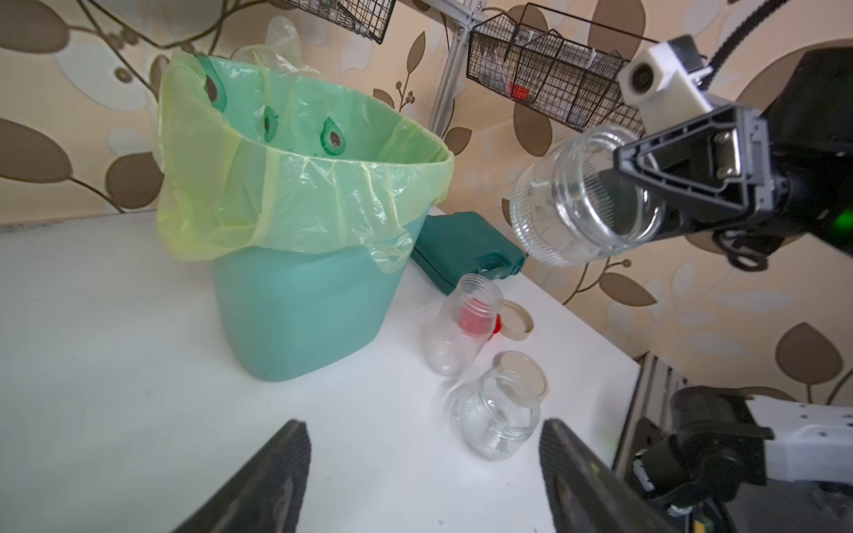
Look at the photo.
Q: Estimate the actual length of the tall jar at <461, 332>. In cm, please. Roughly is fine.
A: 14 centimeters
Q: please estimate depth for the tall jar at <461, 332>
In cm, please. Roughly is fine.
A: 38 centimeters
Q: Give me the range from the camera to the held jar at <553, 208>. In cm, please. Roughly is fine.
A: 20 centimeters
